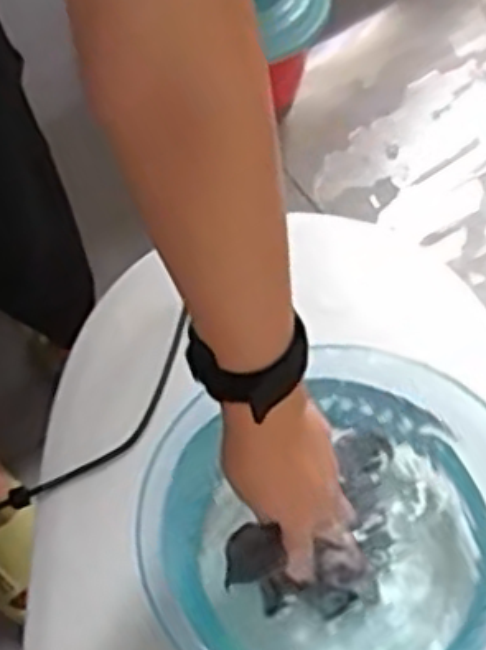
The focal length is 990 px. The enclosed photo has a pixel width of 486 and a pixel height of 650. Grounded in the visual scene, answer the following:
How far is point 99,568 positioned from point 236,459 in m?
0.165

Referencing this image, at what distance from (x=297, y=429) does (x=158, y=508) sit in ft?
0.343

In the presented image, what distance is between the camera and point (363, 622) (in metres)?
0.592

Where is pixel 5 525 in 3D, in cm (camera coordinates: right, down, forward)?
(-26.1, 22.0, 107.2)

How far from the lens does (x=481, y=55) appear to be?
1.426m

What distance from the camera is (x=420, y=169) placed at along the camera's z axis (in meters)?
1.362

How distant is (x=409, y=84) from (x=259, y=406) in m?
1.028

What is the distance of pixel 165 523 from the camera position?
58.8 centimetres

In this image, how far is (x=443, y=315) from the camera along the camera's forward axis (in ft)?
2.474

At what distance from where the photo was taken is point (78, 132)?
110.6 centimetres

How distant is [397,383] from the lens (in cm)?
63.2

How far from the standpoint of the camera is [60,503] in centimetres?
66.8

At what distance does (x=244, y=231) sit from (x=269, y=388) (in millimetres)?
102

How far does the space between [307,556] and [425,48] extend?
3.313 ft

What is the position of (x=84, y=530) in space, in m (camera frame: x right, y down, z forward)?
(-0.107, 0.138, 0.657)

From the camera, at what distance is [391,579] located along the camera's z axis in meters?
0.599

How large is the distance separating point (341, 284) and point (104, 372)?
196 millimetres

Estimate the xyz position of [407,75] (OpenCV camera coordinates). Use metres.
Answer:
(0.228, -0.343, 1.426)
